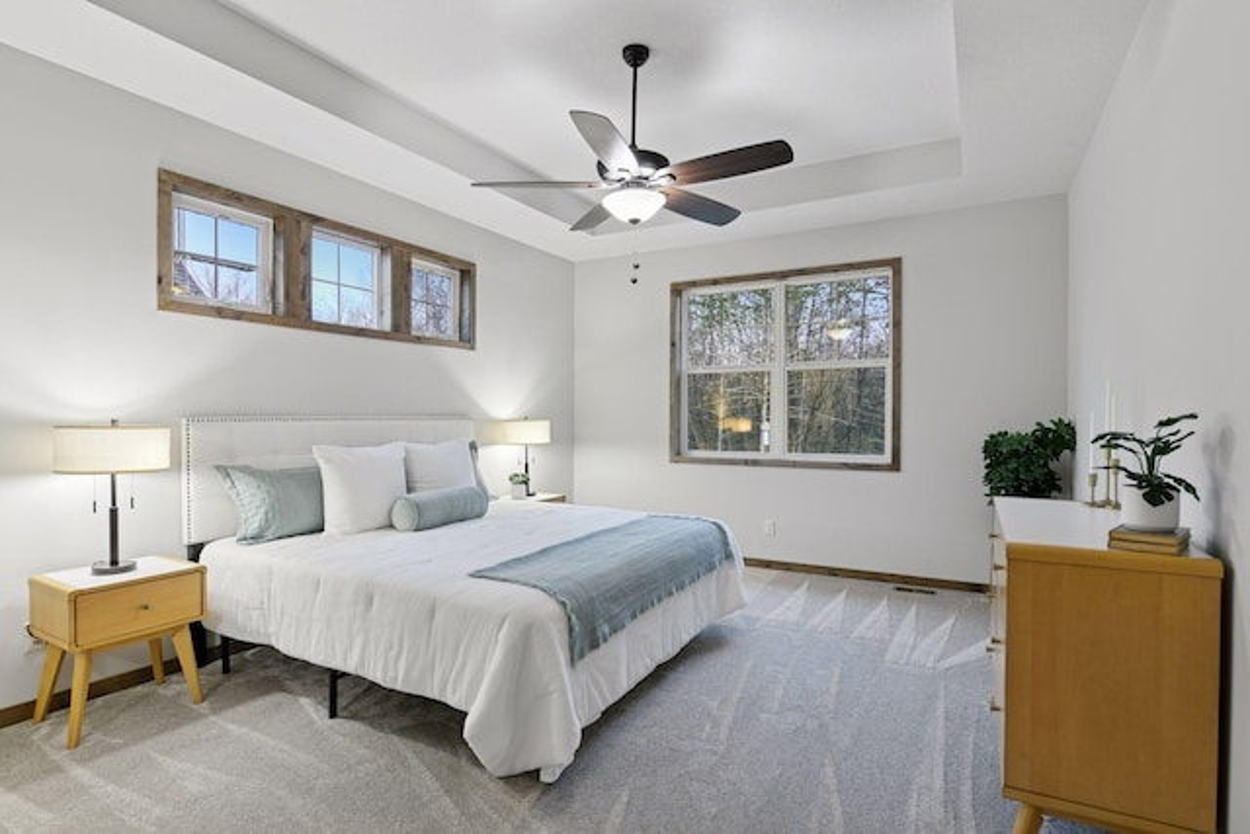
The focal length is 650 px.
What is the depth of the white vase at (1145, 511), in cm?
161.9
